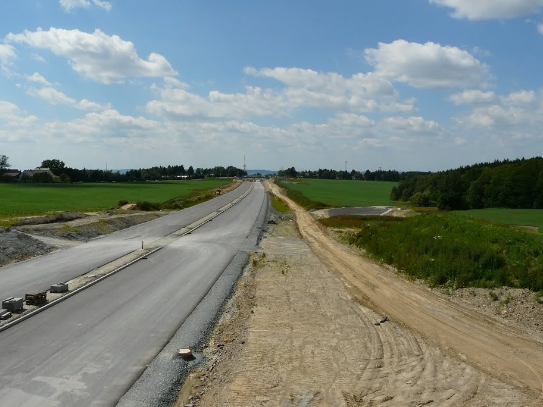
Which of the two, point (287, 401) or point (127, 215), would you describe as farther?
point (127, 215)

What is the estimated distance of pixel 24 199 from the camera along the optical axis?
226 feet

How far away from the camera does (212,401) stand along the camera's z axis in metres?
9.31

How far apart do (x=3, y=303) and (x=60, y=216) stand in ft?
94.9

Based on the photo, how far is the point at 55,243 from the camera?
96.0 ft

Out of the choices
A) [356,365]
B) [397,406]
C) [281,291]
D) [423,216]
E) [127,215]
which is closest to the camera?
[397,406]

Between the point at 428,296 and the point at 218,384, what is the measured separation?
11683mm

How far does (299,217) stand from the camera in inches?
2307

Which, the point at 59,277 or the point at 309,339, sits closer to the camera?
the point at 309,339

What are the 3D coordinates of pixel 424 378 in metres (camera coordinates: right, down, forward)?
(3.57, 4.10, 10.46)

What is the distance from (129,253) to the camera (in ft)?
86.7

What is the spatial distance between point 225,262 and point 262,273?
3.32 meters

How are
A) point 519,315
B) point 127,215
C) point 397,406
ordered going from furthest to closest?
point 127,215
point 519,315
point 397,406

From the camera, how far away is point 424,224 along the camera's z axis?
29.3m

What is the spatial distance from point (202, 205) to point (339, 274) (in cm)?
4886

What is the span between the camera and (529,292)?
16.6 metres

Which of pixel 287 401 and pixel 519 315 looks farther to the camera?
pixel 519 315

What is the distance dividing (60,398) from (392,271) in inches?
742

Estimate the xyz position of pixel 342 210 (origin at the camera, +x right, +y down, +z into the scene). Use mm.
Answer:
(11588, 1250, 73188)

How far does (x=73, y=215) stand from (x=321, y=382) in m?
39.2

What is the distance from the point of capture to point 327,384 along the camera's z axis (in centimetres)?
1008

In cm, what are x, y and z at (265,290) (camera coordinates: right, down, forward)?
(-28, 382, 1949)

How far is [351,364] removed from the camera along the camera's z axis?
11256 mm
